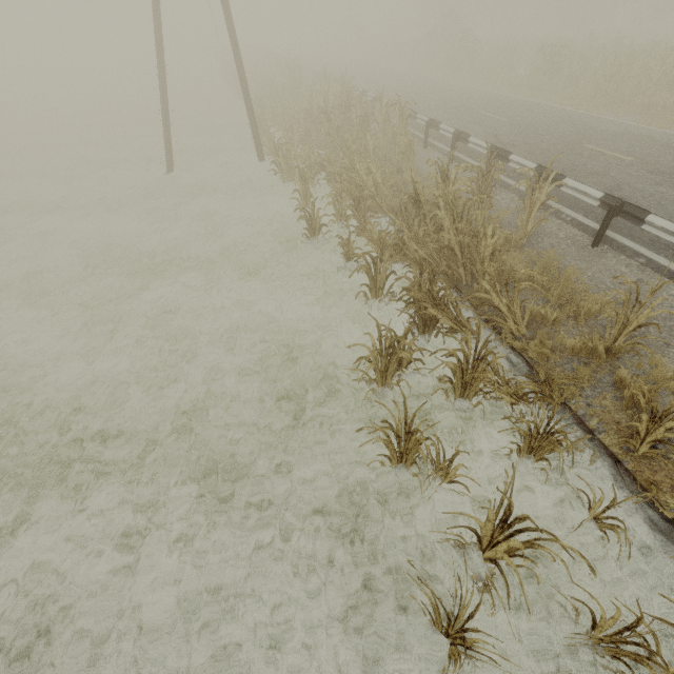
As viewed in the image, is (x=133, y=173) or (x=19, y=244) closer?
(x=19, y=244)

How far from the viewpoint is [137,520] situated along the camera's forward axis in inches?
181

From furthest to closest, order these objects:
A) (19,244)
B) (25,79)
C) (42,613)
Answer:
(25,79) → (19,244) → (42,613)

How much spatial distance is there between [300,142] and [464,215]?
768 cm

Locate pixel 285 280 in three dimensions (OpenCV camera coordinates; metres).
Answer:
(-1.29, -1.43, 8.53)

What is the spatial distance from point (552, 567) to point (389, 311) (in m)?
4.93

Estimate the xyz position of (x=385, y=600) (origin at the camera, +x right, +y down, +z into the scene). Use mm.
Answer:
(548, 2951, 3770)

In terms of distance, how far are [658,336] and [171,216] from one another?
44.0ft

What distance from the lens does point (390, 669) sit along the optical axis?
338cm

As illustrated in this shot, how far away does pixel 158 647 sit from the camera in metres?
3.63

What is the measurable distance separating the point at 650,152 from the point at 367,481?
1291 cm

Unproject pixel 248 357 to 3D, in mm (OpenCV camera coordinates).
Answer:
(-1762, 407, 6672)

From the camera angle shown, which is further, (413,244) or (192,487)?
(413,244)

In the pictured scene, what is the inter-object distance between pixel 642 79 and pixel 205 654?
2479 cm

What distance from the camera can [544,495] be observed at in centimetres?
439

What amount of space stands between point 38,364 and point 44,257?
17.3ft

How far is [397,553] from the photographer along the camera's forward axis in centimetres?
409

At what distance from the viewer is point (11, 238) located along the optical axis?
1135 centimetres

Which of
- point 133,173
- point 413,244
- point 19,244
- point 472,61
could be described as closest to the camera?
point 413,244

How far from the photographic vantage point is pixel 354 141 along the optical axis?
1103cm

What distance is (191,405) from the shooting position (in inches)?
233

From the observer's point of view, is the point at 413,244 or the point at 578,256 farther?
the point at 578,256
